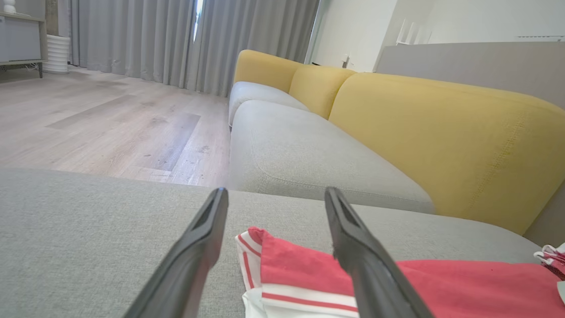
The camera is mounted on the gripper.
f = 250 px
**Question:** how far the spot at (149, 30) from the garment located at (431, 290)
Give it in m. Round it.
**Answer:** About 3.8 m apart.

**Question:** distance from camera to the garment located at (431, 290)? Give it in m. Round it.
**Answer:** 0.2 m or so.

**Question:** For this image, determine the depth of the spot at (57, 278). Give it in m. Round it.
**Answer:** Around 0.2 m.

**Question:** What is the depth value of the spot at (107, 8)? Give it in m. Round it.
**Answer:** Depth: 2.9 m.

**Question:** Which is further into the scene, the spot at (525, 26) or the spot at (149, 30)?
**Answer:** The spot at (149, 30) is deeper.

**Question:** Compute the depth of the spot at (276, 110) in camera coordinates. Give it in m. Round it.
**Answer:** Roughly 1.3 m.

